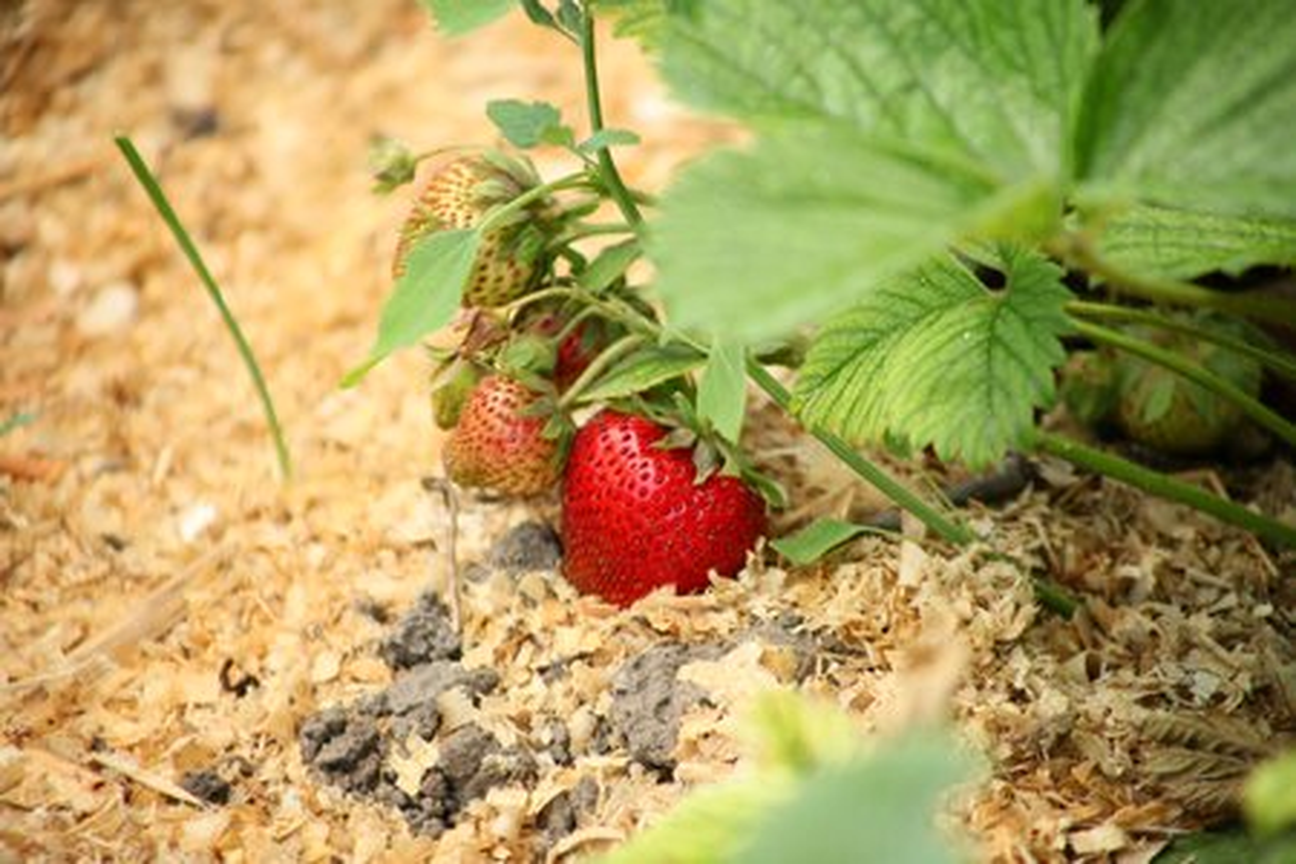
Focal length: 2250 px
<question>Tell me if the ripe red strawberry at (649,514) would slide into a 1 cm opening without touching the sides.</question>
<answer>No</answer>
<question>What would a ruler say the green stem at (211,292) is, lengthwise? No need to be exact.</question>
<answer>7 cm</answer>
